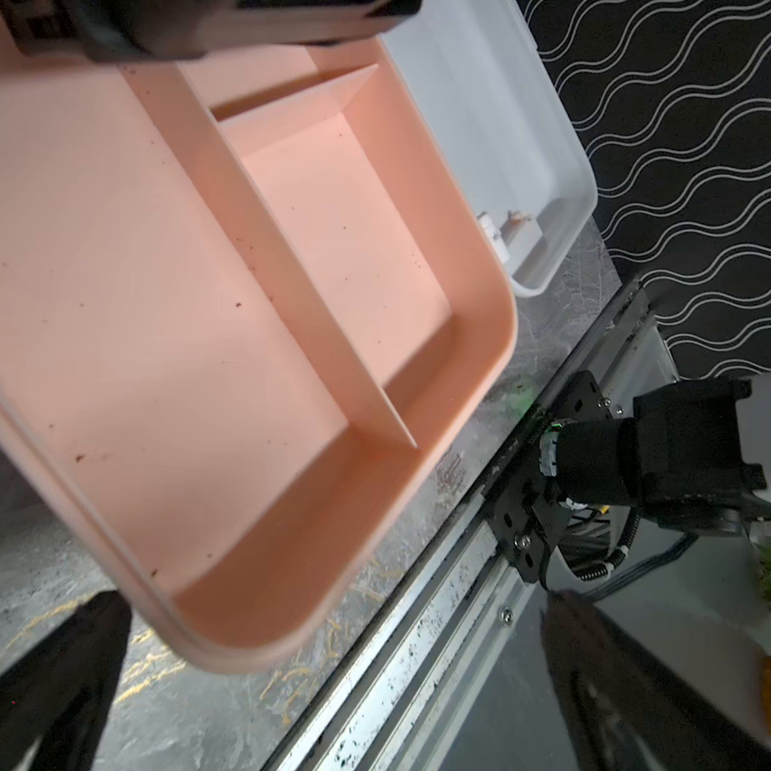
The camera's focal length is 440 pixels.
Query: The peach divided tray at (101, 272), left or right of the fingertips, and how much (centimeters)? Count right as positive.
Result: -6.8
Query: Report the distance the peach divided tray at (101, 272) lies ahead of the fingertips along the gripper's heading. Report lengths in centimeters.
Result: 6.1
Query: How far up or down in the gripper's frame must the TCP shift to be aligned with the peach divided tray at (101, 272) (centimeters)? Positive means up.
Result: 5.5
